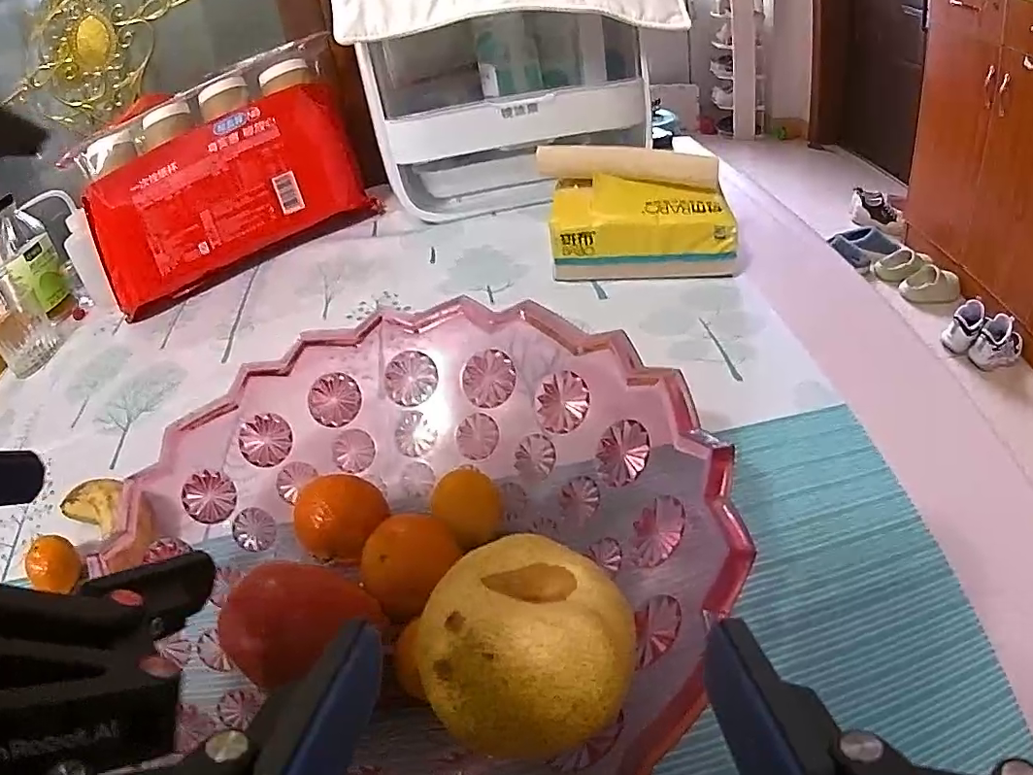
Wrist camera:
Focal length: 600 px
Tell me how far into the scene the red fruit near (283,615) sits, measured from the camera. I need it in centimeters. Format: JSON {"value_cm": 19}
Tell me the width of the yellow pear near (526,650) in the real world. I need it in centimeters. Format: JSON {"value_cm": 6}
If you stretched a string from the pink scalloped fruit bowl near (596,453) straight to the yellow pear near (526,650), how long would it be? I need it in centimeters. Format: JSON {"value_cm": 13}
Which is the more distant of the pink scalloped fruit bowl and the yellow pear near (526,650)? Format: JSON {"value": "pink scalloped fruit bowl"}
